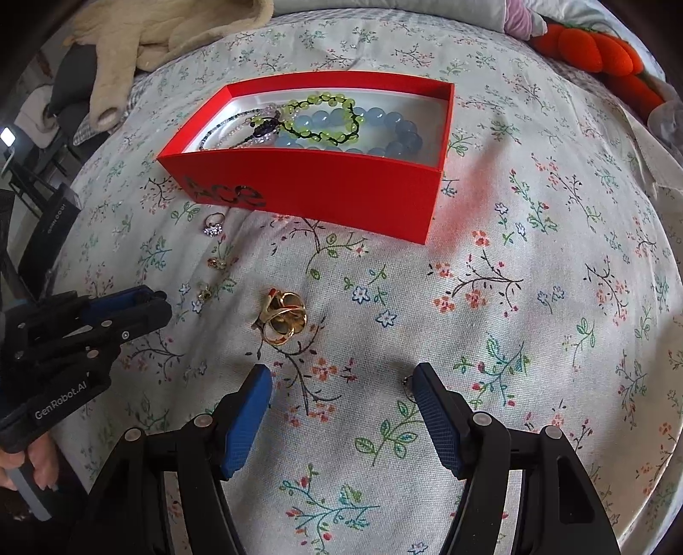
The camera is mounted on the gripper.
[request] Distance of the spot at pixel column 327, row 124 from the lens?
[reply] 12.7cm
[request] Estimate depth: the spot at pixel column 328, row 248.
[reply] 14.2cm
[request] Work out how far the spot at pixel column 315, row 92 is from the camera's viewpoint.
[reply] 14.2cm
